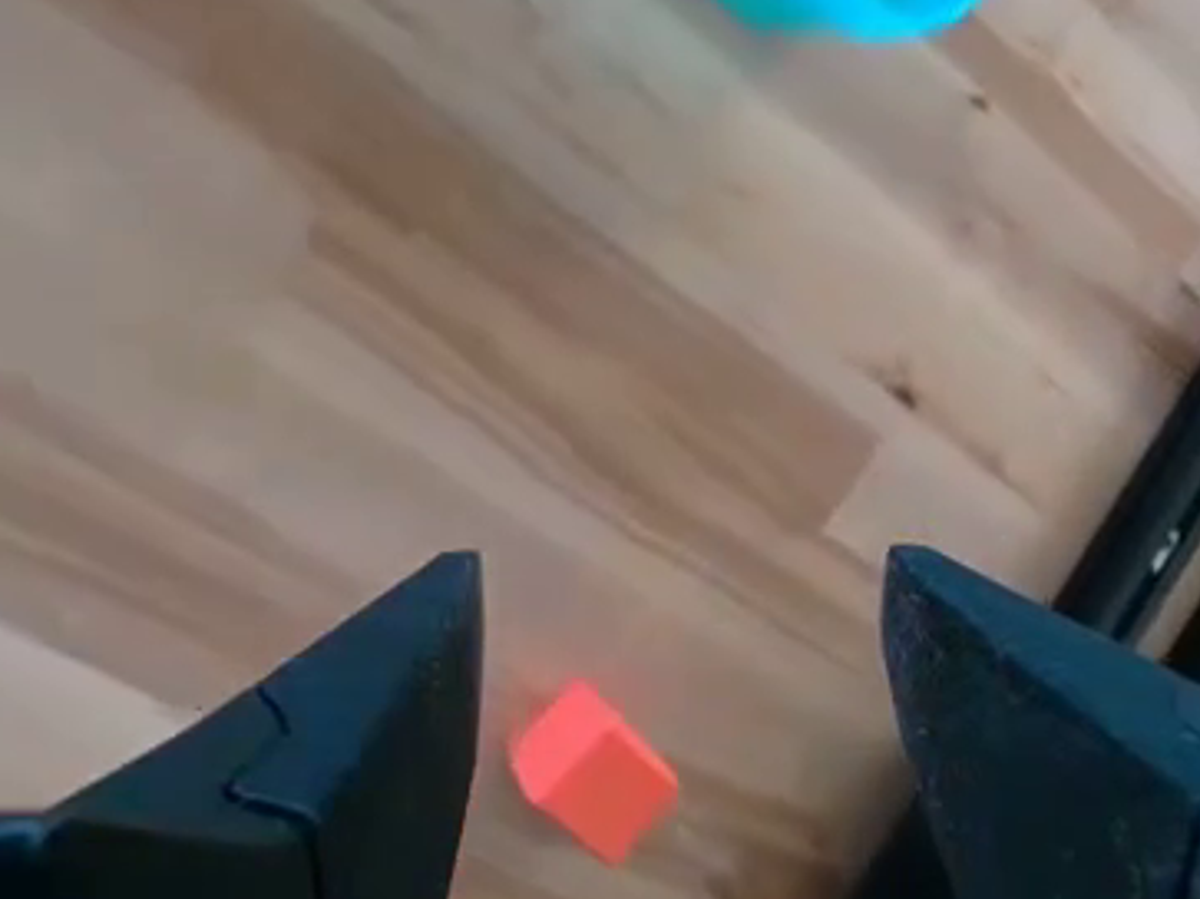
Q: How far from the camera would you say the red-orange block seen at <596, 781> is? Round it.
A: Estimated at 0.28 meters.
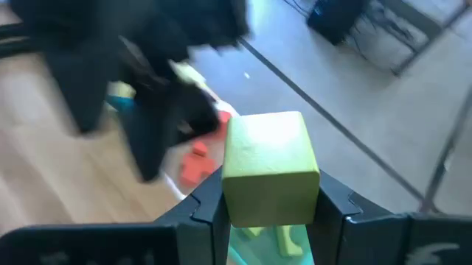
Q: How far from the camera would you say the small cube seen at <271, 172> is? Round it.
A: Estimated at 0.08 meters.
